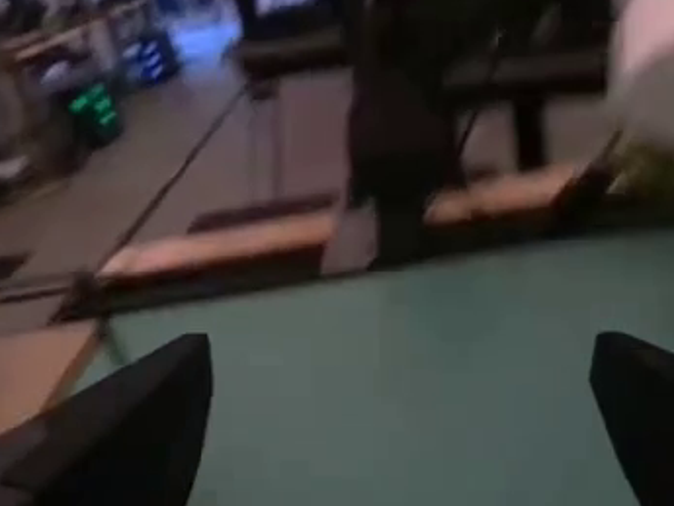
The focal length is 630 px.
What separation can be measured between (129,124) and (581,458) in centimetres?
480.1

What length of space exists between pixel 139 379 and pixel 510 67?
0.908m

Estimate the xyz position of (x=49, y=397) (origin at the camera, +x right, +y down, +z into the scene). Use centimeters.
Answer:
(-13.8, 7.0, 30.6)

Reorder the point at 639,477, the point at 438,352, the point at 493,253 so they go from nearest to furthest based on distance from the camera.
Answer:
the point at 639,477 < the point at 438,352 < the point at 493,253

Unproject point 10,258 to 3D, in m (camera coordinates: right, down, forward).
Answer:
(-1.542, 0.028, 3.005)

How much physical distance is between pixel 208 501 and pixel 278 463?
0.051 m

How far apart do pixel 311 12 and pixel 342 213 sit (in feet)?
1.574

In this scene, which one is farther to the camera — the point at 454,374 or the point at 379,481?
the point at 454,374

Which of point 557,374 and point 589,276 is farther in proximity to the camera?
point 589,276

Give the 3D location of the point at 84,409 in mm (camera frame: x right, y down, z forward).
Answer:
(-31, 19, 77)

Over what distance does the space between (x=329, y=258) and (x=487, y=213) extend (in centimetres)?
16.5

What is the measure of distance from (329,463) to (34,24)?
200.22 inches

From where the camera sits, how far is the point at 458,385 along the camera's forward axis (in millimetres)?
453

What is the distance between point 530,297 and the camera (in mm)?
521

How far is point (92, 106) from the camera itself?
4355 millimetres

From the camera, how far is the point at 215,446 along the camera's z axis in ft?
1.500

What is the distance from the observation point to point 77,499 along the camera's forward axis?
0.065 meters

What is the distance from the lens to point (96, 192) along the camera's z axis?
3.595 m

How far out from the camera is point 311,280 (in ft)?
2.053

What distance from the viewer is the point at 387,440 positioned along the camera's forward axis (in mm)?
422

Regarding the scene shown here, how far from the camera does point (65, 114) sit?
4.175 m

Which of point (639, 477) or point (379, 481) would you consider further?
point (379, 481)

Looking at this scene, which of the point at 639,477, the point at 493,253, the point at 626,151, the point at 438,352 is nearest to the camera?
the point at 639,477
